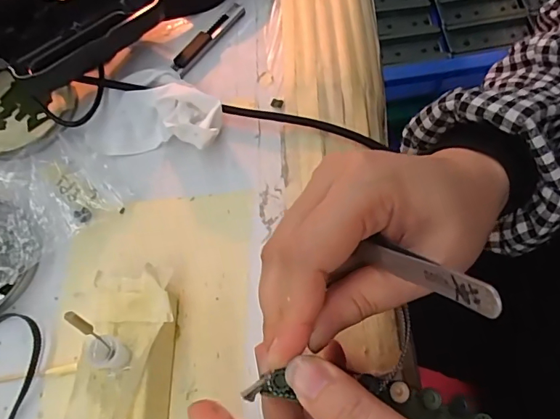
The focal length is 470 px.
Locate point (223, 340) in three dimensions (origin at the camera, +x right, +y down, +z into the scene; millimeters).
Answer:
(-30, 72, 258)

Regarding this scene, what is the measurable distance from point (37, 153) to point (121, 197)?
72 millimetres

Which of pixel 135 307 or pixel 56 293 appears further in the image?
pixel 56 293

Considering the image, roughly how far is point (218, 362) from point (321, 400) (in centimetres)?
10.3

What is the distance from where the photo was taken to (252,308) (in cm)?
26.4

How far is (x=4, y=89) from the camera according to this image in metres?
0.354

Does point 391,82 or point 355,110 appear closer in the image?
point 355,110

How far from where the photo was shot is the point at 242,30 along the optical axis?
35.6cm

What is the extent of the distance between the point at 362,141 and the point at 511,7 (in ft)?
1.254

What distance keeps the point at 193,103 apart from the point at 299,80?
0.238 feet

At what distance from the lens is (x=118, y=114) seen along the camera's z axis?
0.329 m

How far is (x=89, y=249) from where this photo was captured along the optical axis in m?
0.285

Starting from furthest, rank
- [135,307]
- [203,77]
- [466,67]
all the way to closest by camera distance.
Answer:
[466,67]
[203,77]
[135,307]

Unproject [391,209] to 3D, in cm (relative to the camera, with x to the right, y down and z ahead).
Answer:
(4.3, 0.0, 17.6)

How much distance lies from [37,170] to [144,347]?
0.500ft

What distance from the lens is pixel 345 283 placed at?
185 millimetres

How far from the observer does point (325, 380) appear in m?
0.167

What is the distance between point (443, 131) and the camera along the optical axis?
252 mm

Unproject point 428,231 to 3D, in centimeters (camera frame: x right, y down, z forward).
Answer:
(6.1, 0.9, 18.5)

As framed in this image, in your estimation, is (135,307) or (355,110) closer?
(135,307)

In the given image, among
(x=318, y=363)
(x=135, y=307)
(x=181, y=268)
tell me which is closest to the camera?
(x=318, y=363)

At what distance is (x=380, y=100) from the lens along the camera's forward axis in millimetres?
332
